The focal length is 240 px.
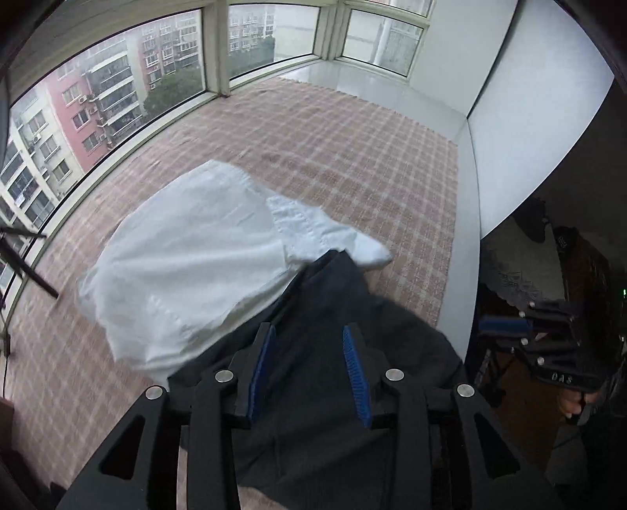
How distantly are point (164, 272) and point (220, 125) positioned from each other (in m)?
0.393

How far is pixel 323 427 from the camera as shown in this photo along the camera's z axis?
0.623 ft

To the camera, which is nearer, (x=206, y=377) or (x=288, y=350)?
(x=206, y=377)

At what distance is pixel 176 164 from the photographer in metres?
0.374

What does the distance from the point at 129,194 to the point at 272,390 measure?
0.408m

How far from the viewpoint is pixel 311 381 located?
213 millimetres

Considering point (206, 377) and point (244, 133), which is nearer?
point (206, 377)

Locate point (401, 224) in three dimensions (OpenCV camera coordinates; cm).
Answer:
(14.2, -6.6, 35.9)

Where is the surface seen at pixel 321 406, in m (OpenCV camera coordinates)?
(0.010, 0.132, 0.201)

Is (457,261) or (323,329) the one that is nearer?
(323,329)

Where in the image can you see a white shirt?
[188,258]

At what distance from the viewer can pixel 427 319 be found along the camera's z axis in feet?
0.958

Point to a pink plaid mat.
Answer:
[352, 149]

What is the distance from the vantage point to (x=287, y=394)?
206 mm

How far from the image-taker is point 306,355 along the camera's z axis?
221 mm

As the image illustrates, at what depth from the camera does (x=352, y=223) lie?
347 mm

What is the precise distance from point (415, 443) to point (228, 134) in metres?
0.533

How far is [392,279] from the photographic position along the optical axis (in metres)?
0.313

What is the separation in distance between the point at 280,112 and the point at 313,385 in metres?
0.554
